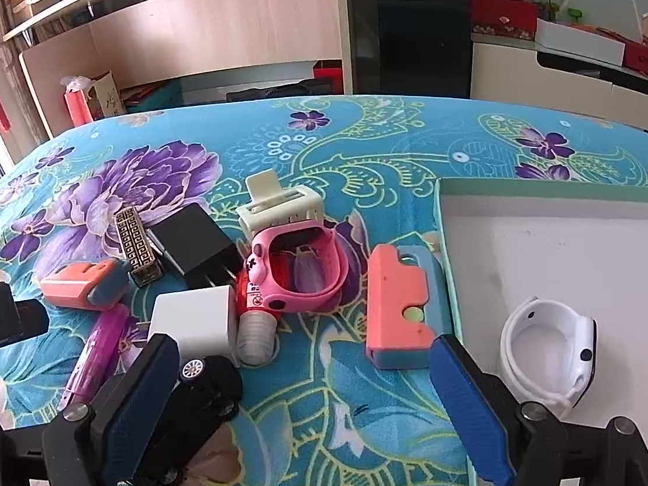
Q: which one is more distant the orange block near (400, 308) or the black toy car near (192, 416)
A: That's the orange block.
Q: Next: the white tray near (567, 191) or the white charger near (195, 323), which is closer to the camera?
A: The white charger is in front.
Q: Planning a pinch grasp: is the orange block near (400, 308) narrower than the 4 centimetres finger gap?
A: yes
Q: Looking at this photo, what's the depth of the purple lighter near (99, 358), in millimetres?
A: The camera is 169 millimetres from the purple lighter near (99, 358).
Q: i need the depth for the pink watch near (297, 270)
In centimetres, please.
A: Looks like 22.2 centimetres.
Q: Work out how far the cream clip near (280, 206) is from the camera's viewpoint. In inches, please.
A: Somewhere near 8.7 inches.
